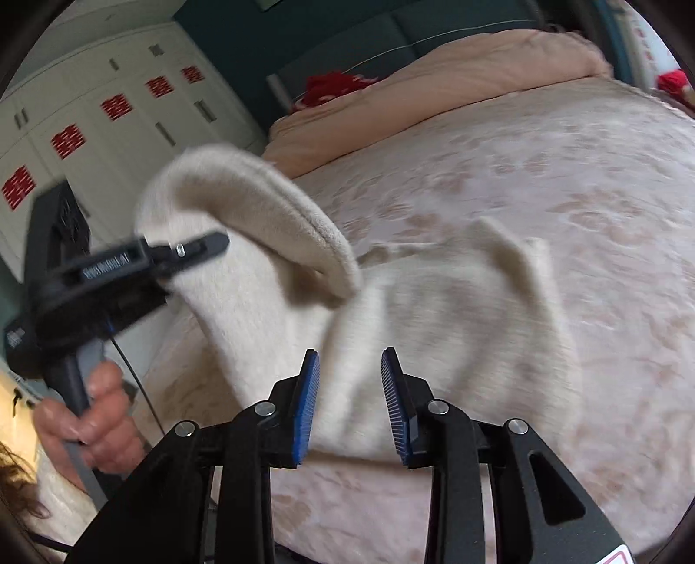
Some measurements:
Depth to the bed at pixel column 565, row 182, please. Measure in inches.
10.9 in.

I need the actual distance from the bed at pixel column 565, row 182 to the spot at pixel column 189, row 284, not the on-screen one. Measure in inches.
18.7 in.

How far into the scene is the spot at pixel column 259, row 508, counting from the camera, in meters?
0.044 m.

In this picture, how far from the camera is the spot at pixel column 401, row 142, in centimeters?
70.6 cm.

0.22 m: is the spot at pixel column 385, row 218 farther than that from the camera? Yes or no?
Yes.

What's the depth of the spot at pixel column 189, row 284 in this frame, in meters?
0.173 m.

